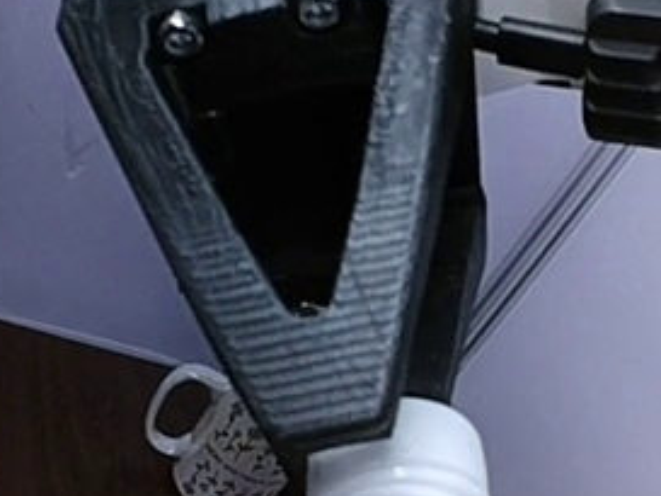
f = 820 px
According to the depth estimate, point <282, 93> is 12.8 cm from the camera.
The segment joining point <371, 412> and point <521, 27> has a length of 9.5 cm.
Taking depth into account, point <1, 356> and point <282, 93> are 61.0 cm apart.
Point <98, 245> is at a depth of 76.5 cm.
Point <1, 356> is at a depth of 66.1 cm.
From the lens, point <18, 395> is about 63.5 cm away.
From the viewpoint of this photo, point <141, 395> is 73.0 cm away.
